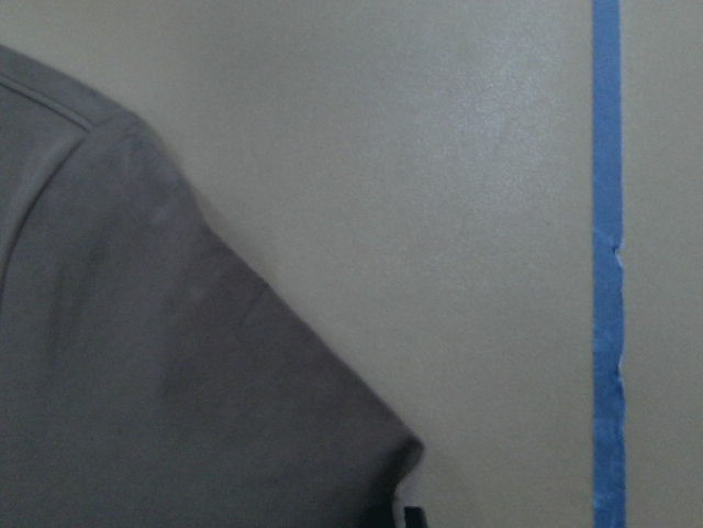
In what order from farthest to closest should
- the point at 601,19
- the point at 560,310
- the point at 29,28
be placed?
the point at 29,28
the point at 601,19
the point at 560,310

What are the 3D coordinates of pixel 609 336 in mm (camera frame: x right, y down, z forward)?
(87, 25, 171)

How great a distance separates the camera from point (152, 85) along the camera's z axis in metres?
0.206

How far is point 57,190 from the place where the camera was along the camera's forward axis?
197mm

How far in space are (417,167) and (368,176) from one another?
0.019 m

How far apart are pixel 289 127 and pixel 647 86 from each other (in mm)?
135

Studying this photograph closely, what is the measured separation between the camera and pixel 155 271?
7.42 inches

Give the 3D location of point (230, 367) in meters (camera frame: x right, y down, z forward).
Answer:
(-0.043, 0.037, 0.179)

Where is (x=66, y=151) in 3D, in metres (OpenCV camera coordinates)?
(-0.113, -0.044, 0.200)

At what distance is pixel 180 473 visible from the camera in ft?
0.568

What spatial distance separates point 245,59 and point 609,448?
194mm

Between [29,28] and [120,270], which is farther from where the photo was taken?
[29,28]

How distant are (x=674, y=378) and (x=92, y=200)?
0.217m

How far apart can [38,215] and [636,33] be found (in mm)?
240

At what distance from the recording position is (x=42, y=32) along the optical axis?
0.704 feet

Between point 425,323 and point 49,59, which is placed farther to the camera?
point 49,59

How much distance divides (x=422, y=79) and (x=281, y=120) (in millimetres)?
57

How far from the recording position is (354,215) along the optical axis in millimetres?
187

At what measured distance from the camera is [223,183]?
0.636 ft

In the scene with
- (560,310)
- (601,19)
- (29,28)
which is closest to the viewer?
(560,310)

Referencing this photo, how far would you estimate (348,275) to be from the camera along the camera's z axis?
18.3cm

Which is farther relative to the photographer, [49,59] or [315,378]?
[49,59]

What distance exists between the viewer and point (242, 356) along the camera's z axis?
180mm
